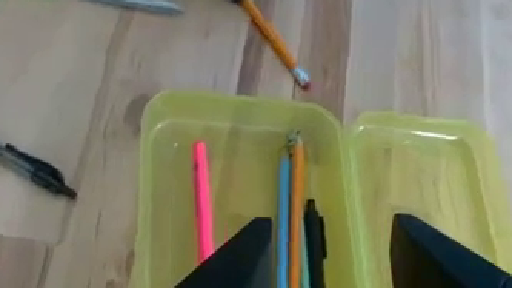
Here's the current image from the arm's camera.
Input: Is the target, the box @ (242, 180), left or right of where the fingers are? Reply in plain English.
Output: To center on the box @ (242, 180), the arm must translate left.
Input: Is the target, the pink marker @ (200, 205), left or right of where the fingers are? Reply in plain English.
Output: To center on the pink marker @ (200, 205), the arm must translate left.
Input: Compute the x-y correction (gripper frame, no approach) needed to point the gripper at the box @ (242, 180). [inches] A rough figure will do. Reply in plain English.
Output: To line the gripper up with the box @ (242, 180) in its own frame, it should move 2 inches to the left and 4 inches down.
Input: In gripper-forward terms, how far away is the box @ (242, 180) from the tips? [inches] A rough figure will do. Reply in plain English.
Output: To be level with the box @ (242, 180), the gripper must still advance 9 inches.
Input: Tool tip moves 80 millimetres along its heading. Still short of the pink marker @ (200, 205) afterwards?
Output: yes
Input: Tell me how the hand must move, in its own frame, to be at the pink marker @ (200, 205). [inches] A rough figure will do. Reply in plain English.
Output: Measured from the fingertips in the gripper frame, the pink marker @ (200, 205) lies 3 inches to the left, 4 inches down and 8 inches forward.
